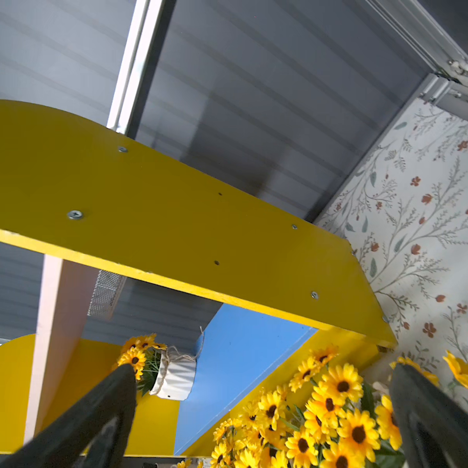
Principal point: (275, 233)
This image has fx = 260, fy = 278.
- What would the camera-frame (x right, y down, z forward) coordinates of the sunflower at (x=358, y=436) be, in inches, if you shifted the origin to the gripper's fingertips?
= [3.2, 4.8, 5.5]
